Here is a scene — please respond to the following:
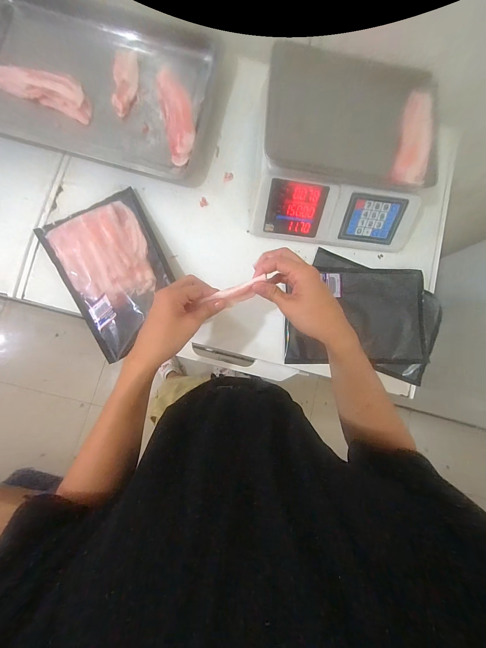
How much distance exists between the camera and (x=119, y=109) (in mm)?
546

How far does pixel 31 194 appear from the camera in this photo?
52.0 cm

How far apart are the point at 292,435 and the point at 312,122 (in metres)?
0.560

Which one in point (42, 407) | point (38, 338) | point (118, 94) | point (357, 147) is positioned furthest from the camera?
point (42, 407)

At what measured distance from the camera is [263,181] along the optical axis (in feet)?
1.629

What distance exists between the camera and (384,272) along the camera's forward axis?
1.905 feet

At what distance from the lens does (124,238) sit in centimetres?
51.8

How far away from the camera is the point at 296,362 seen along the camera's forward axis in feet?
1.815

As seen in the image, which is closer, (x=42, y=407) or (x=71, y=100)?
(x=71, y=100)

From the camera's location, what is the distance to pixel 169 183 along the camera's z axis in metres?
0.560

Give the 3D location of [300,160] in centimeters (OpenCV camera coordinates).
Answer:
(10.8, -30.4, 50.1)

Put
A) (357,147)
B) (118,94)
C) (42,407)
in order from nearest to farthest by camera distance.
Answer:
(357,147) → (118,94) → (42,407)

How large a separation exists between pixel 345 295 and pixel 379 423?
0.892ft

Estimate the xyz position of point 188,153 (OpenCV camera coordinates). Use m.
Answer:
(-0.109, -0.343, 0.543)

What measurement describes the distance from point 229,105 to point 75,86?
30.3cm

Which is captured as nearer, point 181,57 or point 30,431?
point 181,57

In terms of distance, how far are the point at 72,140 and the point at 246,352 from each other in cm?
55.0

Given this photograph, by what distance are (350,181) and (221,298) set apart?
0.346 m

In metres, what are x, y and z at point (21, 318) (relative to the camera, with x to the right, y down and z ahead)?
(-1.180, -0.031, 1.439)

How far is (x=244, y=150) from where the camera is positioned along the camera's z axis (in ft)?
1.880

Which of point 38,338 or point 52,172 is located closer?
point 52,172

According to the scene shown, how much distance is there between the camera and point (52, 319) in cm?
146.0

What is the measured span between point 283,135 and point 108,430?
55.9cm
